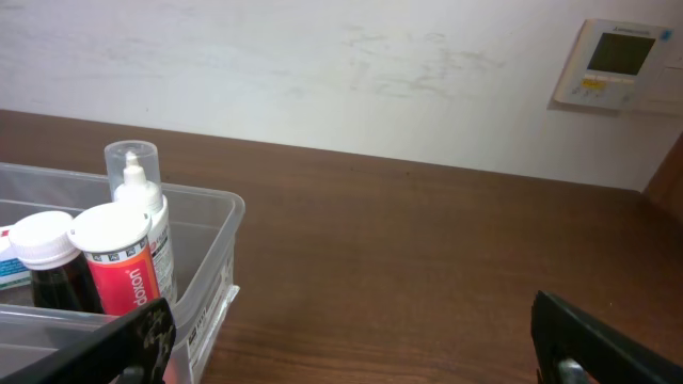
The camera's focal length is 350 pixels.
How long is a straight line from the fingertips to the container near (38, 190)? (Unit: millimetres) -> Approximately 305 millimetres
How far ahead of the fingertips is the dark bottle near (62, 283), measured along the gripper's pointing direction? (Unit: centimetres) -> Approximately 7.9 centimetres
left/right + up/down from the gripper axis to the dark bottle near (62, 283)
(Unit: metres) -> Left 0.154 metres, then down 0.055 metres
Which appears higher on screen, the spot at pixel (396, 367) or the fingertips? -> The fingertips
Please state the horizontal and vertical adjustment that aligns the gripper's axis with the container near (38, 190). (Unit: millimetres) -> Left 244 millimetres, then down 44 millimetres
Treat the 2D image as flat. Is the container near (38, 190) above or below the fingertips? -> Above
